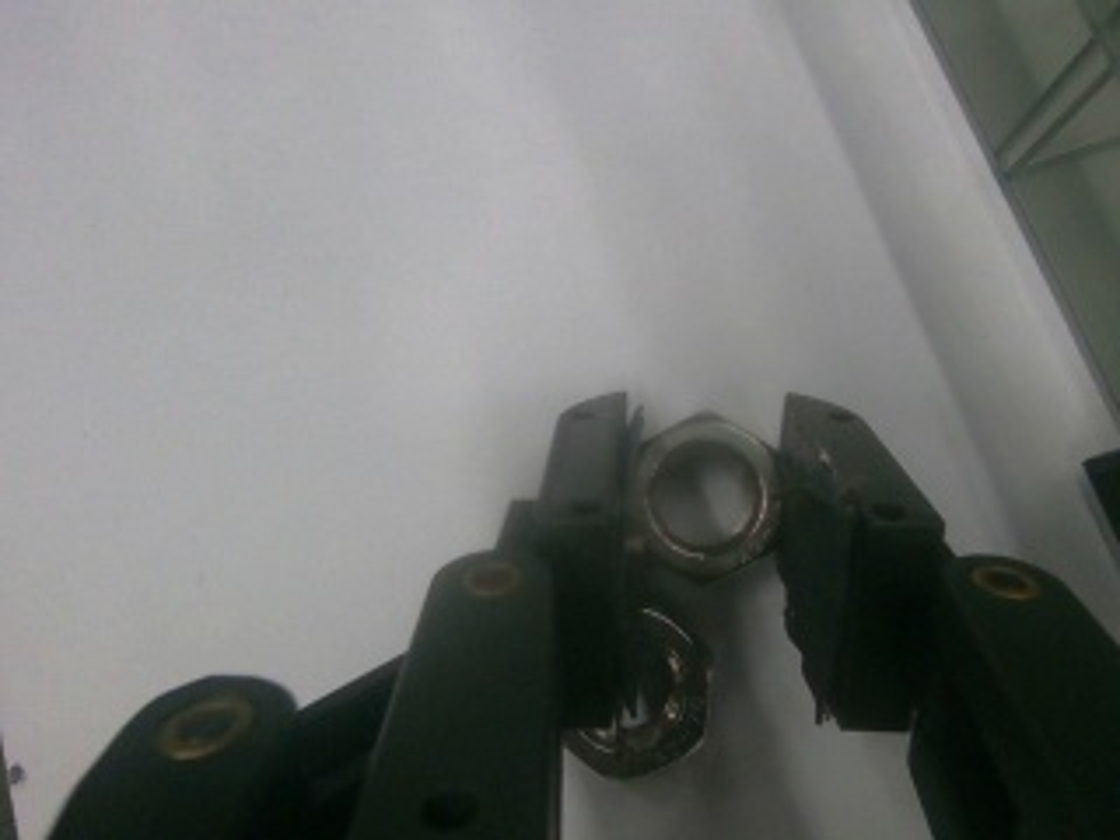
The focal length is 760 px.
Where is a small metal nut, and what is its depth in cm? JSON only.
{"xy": [705, 435], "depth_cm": 9.0}
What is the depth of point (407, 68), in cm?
12.7
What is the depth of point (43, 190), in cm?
12.4
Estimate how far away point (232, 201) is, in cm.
12.3
